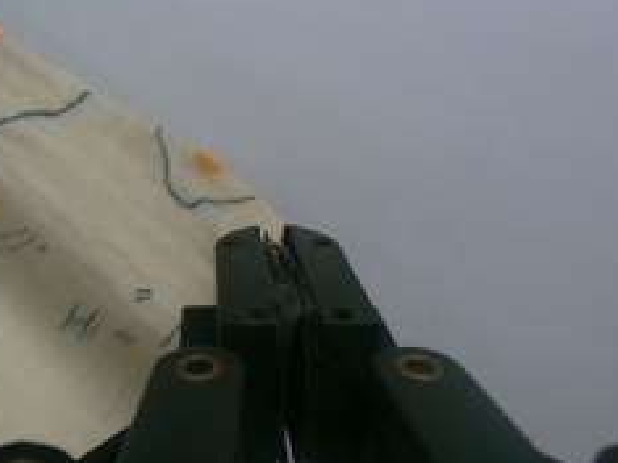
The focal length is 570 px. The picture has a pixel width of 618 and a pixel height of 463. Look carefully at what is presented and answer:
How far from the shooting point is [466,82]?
25.3 centimetres

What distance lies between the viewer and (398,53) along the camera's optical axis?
10.30 inches

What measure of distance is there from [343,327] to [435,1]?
0.249m

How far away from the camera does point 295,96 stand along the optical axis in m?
0.241

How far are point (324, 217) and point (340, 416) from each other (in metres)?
0.129

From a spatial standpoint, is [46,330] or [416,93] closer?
[46,330]

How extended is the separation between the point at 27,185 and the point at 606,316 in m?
0.187

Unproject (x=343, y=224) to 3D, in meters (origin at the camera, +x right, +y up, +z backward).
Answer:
(0.011, 0.002, -0.203)

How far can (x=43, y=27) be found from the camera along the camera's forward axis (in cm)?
26.1

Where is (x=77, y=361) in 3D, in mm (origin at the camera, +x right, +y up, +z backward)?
(-68, -39, -161)

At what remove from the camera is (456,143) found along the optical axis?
0.232m

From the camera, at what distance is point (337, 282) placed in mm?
91

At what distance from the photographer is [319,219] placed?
203mm

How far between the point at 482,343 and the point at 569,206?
0.223 ft

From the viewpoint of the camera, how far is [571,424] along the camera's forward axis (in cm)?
17.0

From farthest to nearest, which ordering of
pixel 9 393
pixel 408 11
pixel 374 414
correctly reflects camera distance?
pixel 408 11, pixel 9 393, pixel 374 414

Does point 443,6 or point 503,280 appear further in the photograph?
point 443,6

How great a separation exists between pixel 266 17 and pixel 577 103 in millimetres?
139

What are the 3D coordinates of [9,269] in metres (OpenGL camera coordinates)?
(-0.099, -0.013, -0.176)

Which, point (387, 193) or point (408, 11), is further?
point (408, 11)

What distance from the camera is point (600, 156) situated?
23.4 centimetres

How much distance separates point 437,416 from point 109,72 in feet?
0.737

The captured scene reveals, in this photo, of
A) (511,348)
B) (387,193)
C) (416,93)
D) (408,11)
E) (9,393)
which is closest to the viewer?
(9,393)
